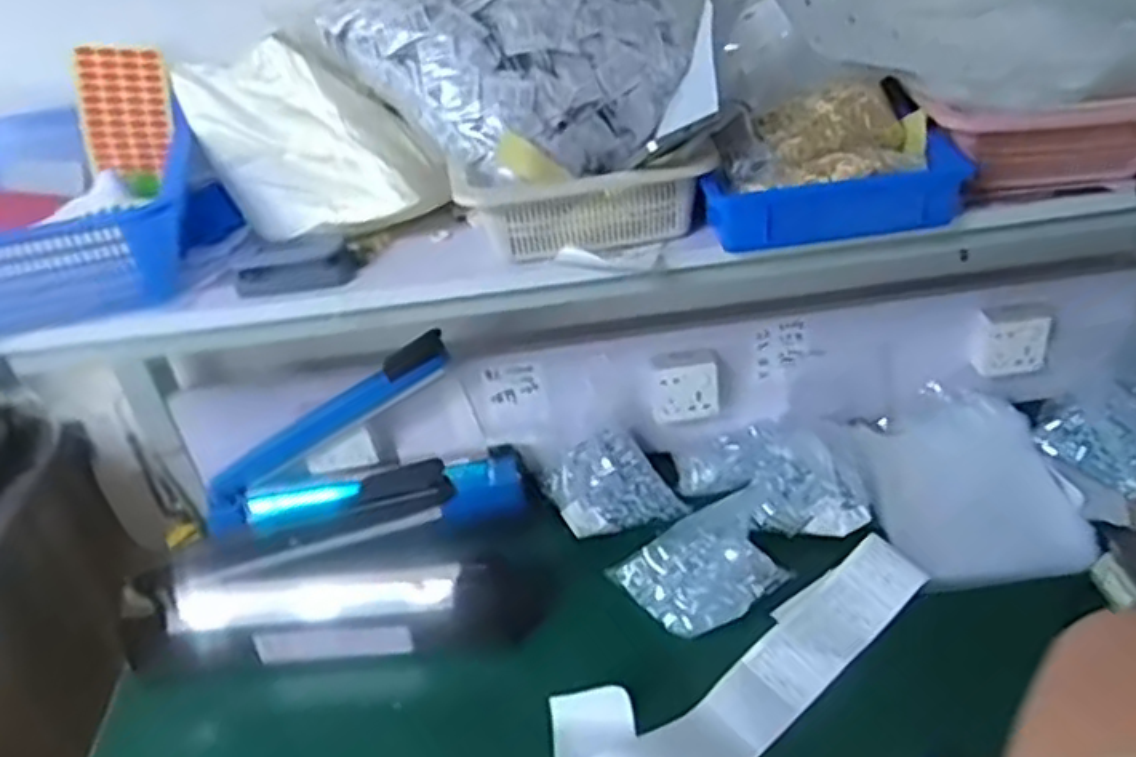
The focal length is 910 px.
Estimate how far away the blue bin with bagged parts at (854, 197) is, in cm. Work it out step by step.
Edge pixels: (708, 223), (974, 165)
Real size ≈ 26.2 cm
Size in the image = √((974 − 708)² + (223 − 165)²) = 272 px
Distance = focal length × real size / size in the image = 910 × 26.2 / 272 = 87.7 cm
